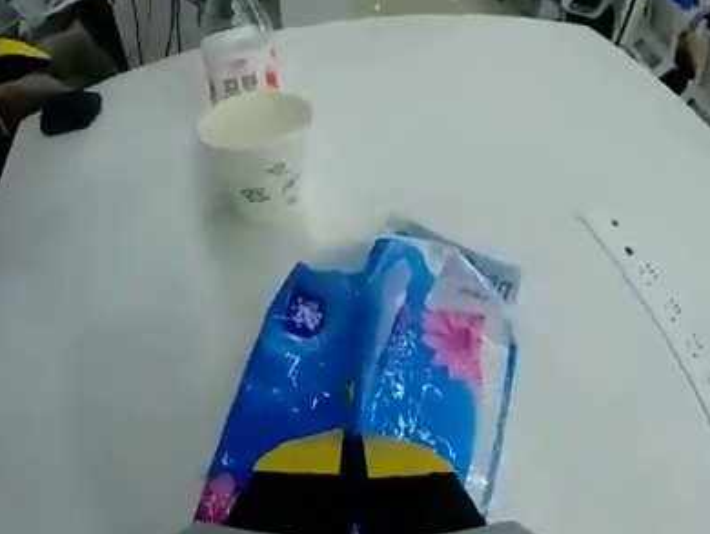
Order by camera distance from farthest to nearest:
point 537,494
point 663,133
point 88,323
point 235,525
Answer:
point 663,133 > point 88,323 > point 537,494 > point 235,525

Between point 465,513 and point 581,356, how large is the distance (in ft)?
0.744

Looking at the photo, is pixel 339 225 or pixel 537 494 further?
pixel 339 225

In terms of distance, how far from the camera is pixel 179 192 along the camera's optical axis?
307mm

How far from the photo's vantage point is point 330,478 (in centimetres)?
8.2

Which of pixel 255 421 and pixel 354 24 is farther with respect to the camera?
pixel 354 24

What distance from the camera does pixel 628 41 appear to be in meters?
1.911

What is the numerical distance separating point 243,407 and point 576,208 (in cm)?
33.5

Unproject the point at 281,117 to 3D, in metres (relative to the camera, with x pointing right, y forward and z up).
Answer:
(-0.050, 0.245, 0.102)

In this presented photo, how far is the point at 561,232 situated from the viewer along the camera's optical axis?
306 mm

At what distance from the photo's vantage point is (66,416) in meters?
0.195

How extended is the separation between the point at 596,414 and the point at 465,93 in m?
0.371

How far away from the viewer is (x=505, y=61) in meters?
0.484

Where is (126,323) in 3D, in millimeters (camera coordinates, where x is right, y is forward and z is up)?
(-163, 238, -40)

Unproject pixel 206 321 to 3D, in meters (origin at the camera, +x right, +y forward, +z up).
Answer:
(-0.100, 0.245, -0.037)

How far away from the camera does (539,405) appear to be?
0.224 meters

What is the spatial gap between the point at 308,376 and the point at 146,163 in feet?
0.979

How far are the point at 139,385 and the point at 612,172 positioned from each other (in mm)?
498

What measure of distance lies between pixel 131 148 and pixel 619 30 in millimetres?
3247

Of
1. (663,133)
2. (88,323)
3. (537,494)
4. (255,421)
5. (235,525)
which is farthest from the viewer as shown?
(663,133)

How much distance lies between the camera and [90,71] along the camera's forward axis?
4.034ft

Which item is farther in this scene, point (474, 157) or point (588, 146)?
point (588, 146)

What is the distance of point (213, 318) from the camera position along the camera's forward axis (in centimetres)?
24.6
